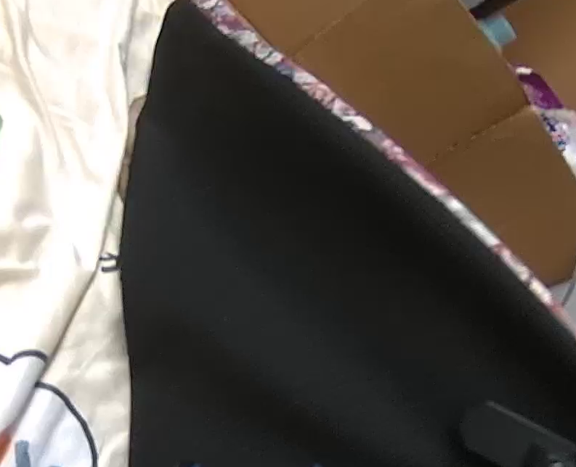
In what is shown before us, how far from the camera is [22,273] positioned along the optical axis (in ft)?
0.913

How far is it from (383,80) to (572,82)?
432 millimetres

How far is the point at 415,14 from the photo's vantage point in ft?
1.908

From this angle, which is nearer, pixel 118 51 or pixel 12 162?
pixel 12 162

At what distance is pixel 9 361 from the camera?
9.74 inches

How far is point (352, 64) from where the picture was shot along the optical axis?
63.8cm

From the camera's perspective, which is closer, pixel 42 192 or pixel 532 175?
pixel 42 192

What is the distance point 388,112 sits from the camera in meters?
0.653

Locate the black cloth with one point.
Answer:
(298, 236)

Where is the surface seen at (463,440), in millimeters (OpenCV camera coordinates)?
(64, 71, 173)

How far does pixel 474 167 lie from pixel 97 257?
1.592 feet

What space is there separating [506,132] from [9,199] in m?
0.534

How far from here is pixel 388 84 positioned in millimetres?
635

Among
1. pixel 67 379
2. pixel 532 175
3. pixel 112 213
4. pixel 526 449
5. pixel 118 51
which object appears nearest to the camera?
pixel 526 449

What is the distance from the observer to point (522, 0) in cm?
77.8

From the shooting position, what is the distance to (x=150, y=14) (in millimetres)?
466

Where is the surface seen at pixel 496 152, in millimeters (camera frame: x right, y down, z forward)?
(253, -107, 620)

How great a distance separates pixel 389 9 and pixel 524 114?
196 millimetres
